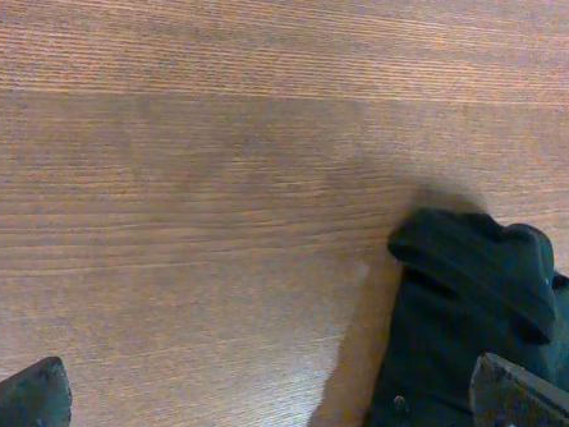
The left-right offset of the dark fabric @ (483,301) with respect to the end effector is 13.5 centimetres to the right.
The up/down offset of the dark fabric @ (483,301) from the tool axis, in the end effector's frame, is 8.4 centimetres down.
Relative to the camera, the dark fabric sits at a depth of 26.3 centimetres.
